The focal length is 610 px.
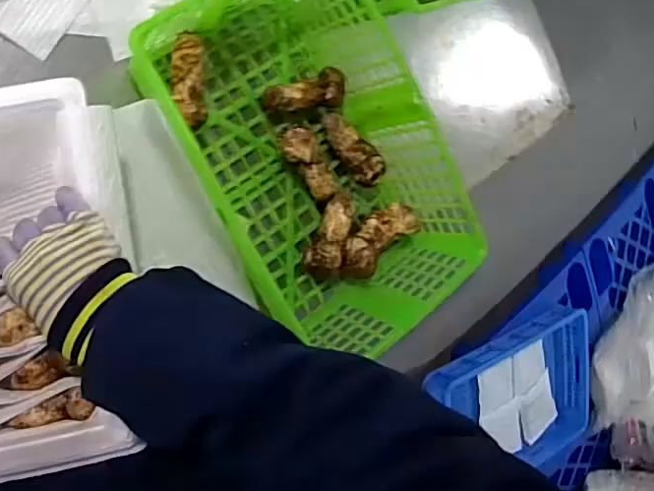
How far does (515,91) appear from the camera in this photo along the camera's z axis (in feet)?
3.698

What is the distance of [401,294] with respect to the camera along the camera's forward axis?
59.8 cm

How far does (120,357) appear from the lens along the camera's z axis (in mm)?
355

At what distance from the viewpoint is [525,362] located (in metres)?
1.621

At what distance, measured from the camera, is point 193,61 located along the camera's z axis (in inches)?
19.65

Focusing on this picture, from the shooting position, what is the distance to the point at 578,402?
171.2cm

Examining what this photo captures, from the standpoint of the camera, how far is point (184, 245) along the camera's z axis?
1.785 feet

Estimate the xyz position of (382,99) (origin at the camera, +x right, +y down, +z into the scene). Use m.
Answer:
(0.057, -0.141, 0.579)

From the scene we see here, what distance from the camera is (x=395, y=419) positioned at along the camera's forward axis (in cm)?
34.0

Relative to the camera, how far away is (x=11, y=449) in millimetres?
417

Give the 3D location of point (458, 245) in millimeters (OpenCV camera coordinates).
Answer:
(136, 1, 614)

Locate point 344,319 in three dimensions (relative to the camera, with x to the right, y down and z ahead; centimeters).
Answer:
(1.8, 7.3, 59.7)
